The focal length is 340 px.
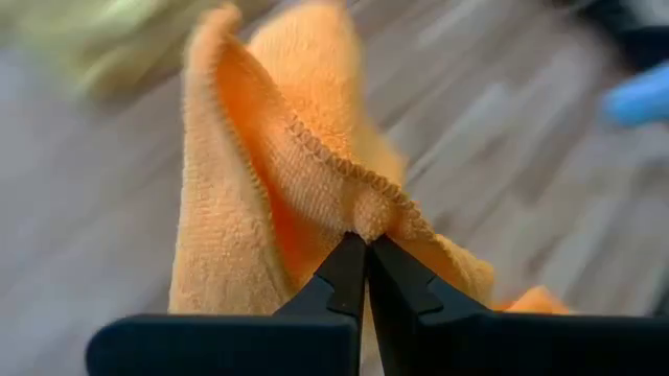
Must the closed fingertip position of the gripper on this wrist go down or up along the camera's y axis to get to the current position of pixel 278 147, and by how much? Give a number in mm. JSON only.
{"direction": "up", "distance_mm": 34}

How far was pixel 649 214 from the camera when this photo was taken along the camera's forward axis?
42.6 centimetres

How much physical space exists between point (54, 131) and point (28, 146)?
0.022 m

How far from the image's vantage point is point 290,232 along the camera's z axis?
0.408ft

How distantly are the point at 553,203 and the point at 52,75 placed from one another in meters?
0.517

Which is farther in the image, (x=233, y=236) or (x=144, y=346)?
(x=233, y=236)

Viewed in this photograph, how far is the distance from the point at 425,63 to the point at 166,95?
0.276 m

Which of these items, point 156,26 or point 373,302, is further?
point 156,26

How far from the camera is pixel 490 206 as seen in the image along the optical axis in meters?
0.368

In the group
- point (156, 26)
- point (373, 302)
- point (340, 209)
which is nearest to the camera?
point (373, 302)

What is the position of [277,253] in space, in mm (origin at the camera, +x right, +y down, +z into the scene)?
(-22, 22, 123)

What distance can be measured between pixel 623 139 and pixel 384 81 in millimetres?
340

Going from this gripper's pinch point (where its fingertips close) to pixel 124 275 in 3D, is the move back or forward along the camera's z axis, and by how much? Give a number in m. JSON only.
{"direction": "forward", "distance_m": 0.158}

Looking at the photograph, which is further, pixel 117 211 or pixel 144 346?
pixel 117 211

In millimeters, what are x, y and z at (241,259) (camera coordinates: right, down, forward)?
(-35, 25, 125)

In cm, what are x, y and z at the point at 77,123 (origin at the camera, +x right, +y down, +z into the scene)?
(-21.8, -5.7, 28.2)

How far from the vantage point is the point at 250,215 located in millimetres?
124

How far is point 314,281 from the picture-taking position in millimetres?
71

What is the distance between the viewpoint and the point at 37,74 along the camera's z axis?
282 millimetres

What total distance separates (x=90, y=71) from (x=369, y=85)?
25.9cm

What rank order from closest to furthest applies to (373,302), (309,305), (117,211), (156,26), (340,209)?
(309,305) → (373,302) → (340,209) → (117,211) → (156,26)

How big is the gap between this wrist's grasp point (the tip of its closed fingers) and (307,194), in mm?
28

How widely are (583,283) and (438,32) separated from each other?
334mm

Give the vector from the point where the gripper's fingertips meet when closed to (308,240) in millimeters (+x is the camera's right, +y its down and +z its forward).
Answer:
(-20, -1, 12)

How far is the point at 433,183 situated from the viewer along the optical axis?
35.6 centimetres

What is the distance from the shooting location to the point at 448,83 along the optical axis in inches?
15.31

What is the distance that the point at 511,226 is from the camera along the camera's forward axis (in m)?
0.370
